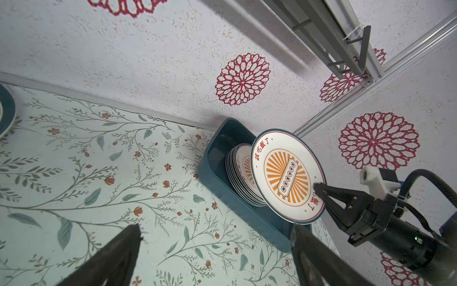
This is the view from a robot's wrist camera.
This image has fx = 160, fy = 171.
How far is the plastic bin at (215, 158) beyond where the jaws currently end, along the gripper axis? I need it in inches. ~13.1 inches
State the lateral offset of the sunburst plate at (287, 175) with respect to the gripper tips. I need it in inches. 6.0 inches right
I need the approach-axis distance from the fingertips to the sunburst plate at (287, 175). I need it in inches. ~7.9 inches
